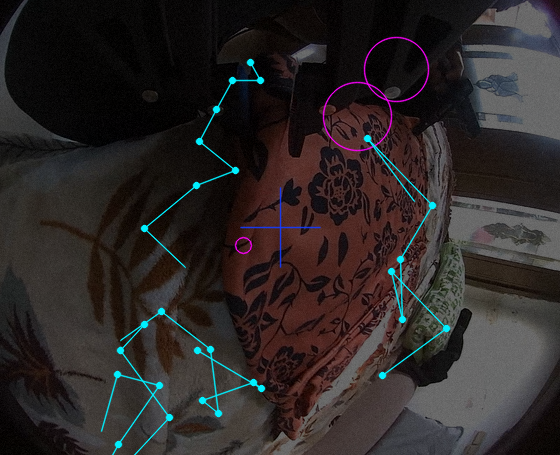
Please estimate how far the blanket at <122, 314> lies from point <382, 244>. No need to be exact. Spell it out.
twenty-seven centimetres
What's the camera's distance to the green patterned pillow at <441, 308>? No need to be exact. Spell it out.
fifty-two centimetres
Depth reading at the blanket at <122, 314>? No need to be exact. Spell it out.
nine centimetres
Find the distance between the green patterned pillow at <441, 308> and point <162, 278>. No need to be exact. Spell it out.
eighty-three centimetres
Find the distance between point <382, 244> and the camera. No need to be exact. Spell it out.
twenty-five centimetres
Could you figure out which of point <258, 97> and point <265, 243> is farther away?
point <265, 243>
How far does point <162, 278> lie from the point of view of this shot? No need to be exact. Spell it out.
ten centimetres
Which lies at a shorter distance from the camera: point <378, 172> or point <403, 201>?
point <378, 172>
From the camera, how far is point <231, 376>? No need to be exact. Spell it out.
thirteen centimetres
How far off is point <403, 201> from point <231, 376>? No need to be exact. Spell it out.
thirty-one centimetres
